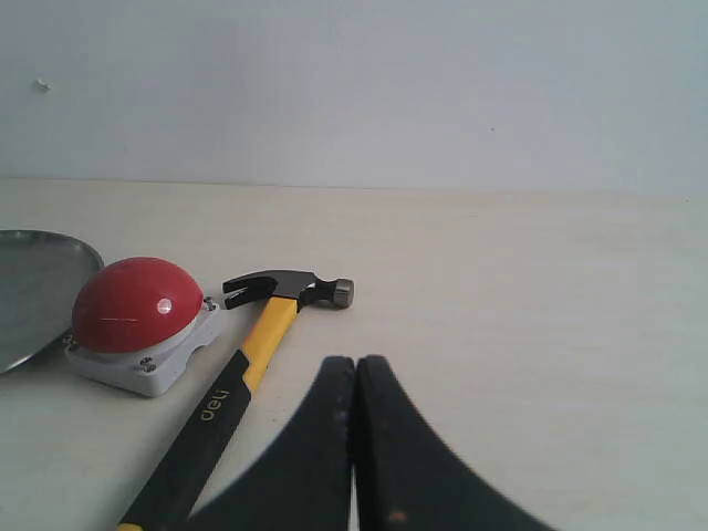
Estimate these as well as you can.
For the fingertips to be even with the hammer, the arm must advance 11.0 centimetres.
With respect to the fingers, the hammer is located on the left.
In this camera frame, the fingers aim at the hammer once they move down.
